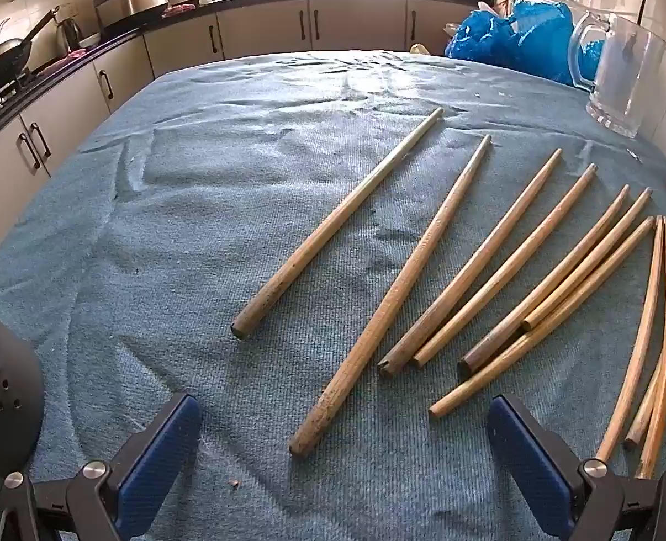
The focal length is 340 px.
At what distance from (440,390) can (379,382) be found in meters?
0.02

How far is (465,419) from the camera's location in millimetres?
103

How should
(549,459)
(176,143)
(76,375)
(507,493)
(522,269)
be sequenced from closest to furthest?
(549,459) < (507,493) < (76,375) < (522,269) < (176,143)

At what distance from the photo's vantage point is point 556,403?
0.335 feet

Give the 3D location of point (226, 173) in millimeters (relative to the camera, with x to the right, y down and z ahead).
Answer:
(-67, -62, 200)

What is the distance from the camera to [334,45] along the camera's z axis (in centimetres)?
111.8

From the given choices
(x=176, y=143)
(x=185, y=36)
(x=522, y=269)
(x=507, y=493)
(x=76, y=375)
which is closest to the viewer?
(x=507, y=493)

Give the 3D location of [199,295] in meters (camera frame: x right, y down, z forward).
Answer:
(-0.058, 0.010, 0.140)

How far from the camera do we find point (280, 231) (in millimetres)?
164

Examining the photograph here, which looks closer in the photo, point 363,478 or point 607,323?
point 363,478

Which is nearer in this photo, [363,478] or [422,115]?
[363,478]

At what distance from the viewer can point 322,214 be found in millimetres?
170

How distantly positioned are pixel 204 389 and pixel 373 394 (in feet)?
0.20

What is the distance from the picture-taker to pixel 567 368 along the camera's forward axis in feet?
0.36

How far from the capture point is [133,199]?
191 mm

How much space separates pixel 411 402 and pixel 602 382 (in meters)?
0.09

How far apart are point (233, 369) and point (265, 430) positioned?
2.6 cm

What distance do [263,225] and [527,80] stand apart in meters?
0.41

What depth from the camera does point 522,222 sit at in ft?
0.54

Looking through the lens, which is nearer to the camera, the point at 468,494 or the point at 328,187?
the point at 468,494

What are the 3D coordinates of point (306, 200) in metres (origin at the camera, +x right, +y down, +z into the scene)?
(-0.014, -0.038, 0.178)

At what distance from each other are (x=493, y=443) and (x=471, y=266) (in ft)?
0.25

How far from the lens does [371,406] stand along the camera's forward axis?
10.8cm
